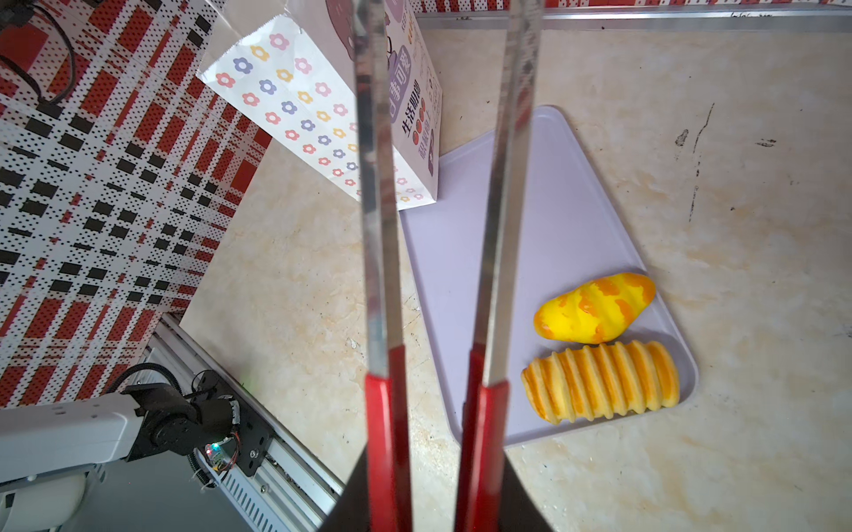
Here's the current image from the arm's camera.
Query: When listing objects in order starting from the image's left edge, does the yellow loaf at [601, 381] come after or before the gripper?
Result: After
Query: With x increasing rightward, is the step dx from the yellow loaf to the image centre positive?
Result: No
